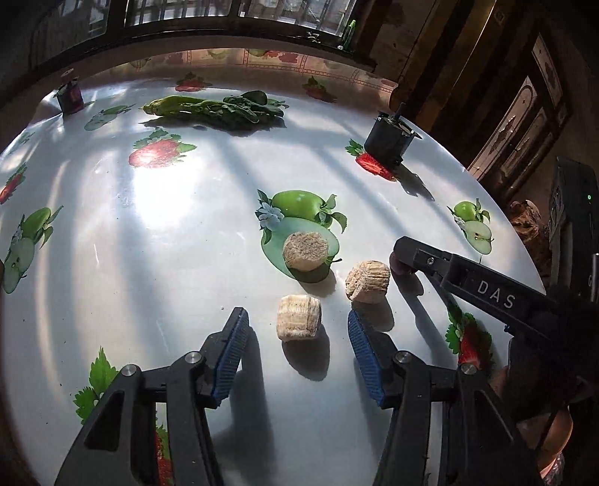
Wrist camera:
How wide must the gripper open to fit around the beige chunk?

The beige chunk is roughly 0.9 inches across.

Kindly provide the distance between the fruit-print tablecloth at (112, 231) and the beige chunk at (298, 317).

The real-world distance between the fruit-print tablecloth and the beige chunk is approximately 5.7 inches.

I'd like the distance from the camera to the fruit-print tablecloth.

In this image, the depth of the fruit-print tablecloth is roughly 5.0 inches.

